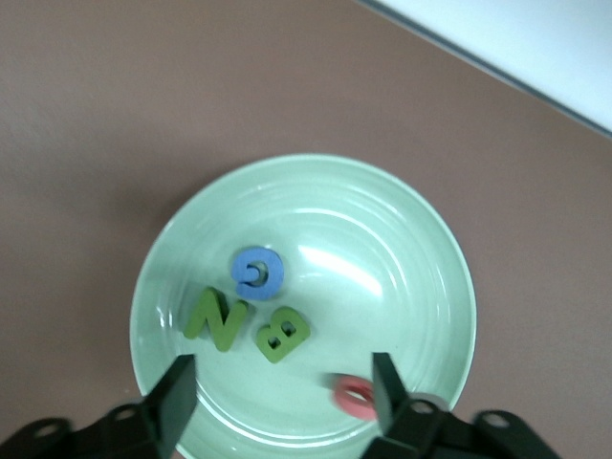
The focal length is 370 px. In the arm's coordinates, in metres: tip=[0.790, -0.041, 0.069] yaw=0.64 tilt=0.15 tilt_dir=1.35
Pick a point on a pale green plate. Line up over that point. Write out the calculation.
Pale green plate: pixel (379, 282)
Spot straight below the gripper: (278, 331)
Error right in the image: about 0.063 m
Error up in the image: about 0.027 m
Image right, in the arm's axes = (cos(yaw), sin(yaw)) = (cos(0.64), sin(0.64)) = (0.802, 0.597)
Image up, in the arm's axes = (-sin(yaw), cos(yaw)) = (-0.597, 0.802)
Move = error right * image right + error up * image up = 0.063 * (0.802, 0.597) + 0.027 * (-0.597, 0.802) = (0.034, 0.059) m
Target = tip + move = (0.790, -0.041) + (0.034, 0.059) = (0.824, 0.018) m
Length of the move = sqrt(0.034^2 + 0.059^2) = 0.068 m
Lined up to begin with (within 0.02 m)? 0.068 >= 0.02, so no
